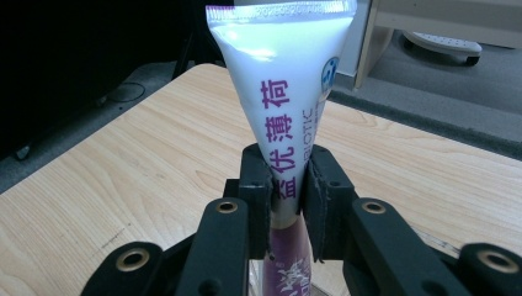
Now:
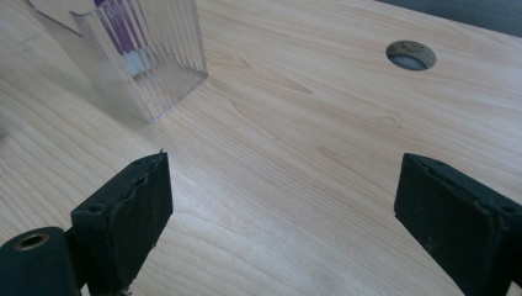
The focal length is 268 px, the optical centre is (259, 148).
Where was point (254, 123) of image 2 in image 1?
out of view
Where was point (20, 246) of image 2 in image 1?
on the gripper
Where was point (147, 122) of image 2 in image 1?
out of view
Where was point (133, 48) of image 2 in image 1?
out of view
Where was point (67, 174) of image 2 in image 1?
out of view
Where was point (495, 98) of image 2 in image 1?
out of view
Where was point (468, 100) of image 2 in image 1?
out of view
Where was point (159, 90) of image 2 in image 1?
out of view
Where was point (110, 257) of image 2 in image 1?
on the gripper
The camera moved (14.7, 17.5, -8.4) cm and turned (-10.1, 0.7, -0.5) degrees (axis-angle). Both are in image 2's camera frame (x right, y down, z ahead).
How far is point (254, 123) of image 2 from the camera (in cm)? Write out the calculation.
Same point in image 1: out of view, so can't triangulate
Estimated depth: about 23.8 cm
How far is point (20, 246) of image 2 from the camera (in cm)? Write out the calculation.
Same point in image 1: it moves with the camera, so can't triangulate
Estimated depth: about 5.6 cm
